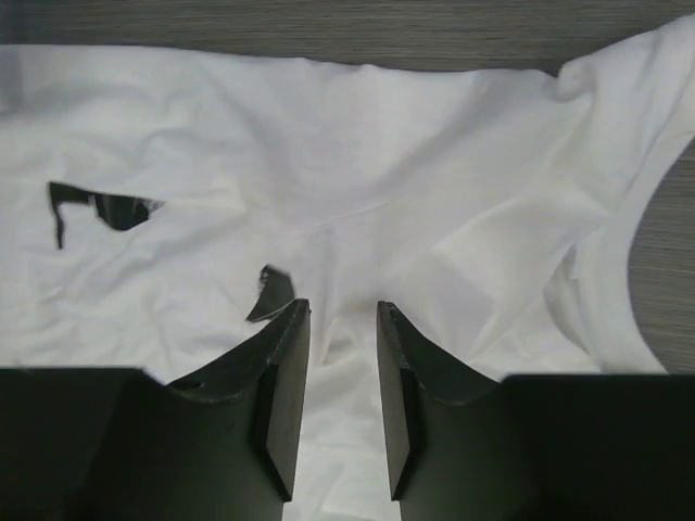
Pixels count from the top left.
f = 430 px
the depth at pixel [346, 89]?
Roughly 27 centimetres

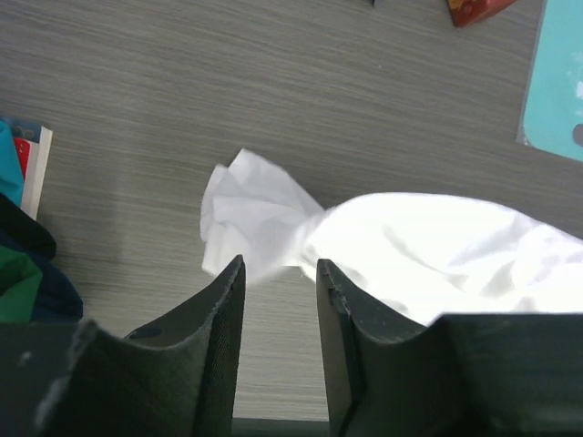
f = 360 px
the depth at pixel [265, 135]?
Roughly 40 centimetres

